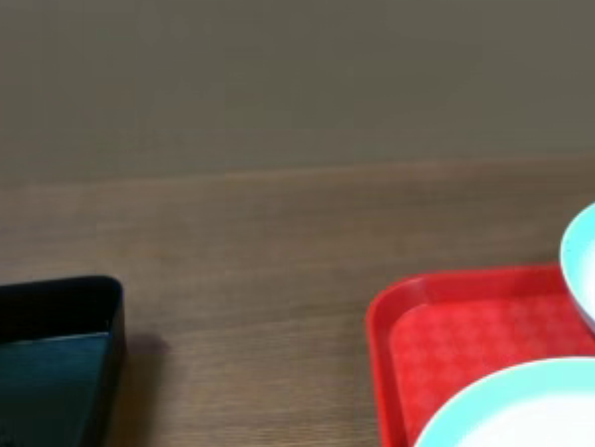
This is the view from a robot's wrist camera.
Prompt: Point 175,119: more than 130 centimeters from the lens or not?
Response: No.

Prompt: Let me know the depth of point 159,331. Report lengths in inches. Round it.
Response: It's 16 inches away.

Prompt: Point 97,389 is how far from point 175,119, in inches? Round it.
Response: I'd say 13 inches.

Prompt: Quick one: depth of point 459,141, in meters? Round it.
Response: Close to 0.60 meters.

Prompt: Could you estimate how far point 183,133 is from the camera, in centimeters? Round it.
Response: About 61 centimeters.

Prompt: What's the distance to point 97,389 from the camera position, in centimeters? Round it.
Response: I'd estimate 32 centimeters.

